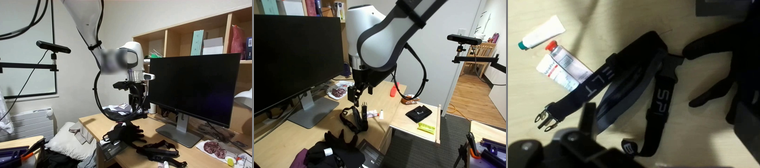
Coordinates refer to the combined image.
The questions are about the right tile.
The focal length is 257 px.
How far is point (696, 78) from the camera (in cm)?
36.1
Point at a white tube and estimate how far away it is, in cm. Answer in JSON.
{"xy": [544, 32], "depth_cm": 35.3}
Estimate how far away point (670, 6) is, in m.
0.326
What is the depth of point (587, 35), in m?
0.355
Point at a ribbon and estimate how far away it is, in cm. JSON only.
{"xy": [628, 88], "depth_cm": 36.1}
